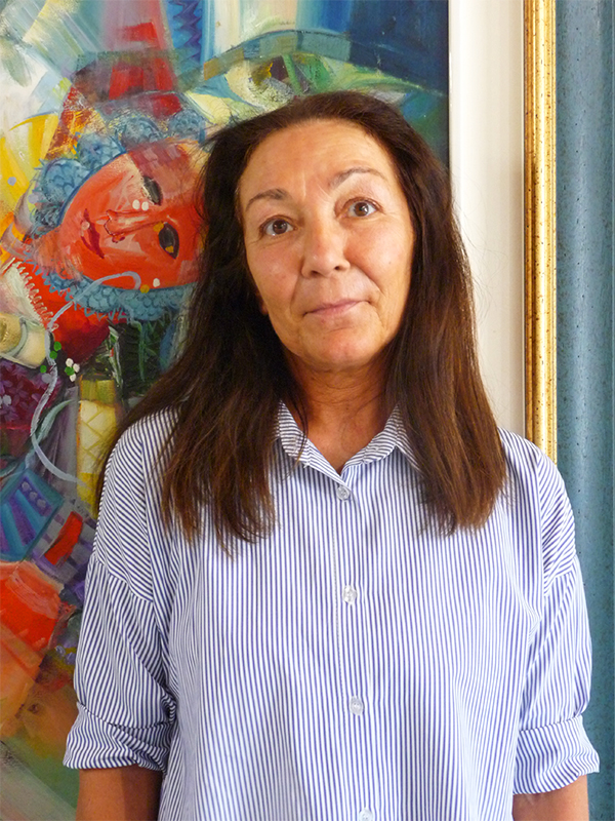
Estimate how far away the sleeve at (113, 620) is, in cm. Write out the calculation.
Opposite edges: (139, 427), (100, 770)
Real size ≈ 28.6 cm
Size in the image = sqrt((139 - 100)^2 + (770 - 427)^2) = 345 px
Focal length ≈ 1370 px
Depth = focal length * real size / size in the image = 1370 * 28.6 / 345 = 113.6 cm
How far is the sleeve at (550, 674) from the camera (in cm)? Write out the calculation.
Opposite edges: (557, 574), (557, 790)
Real size ≈ 17.9 cm
Size in the image = 790 - 574 = 216 px
Depth = focal length * real size / size in the image = 1370 * 17.9 / 216 = 113.5 cm
